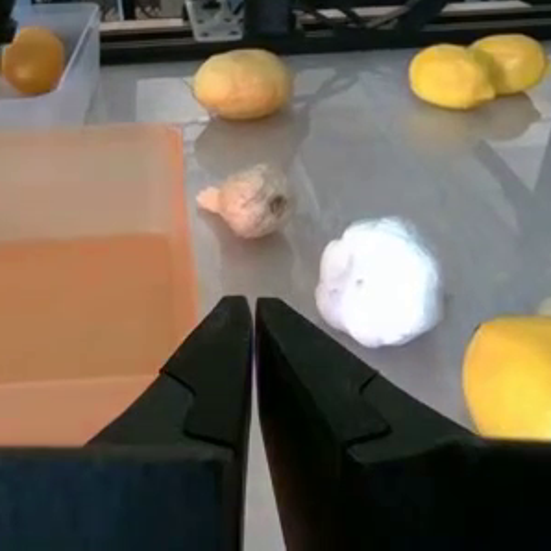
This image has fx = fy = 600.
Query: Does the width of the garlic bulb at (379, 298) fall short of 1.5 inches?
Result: No
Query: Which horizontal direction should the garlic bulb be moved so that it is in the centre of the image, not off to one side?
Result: Left
